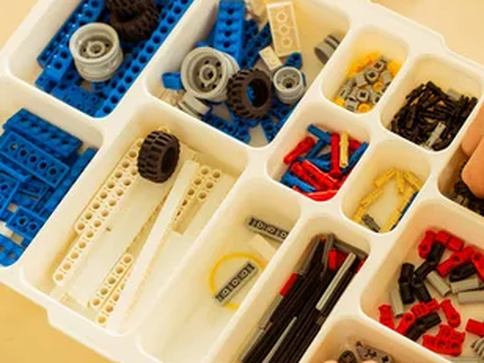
From one end to the other, the blue building brick at pixel (230, 29) is roughly 4 cm.
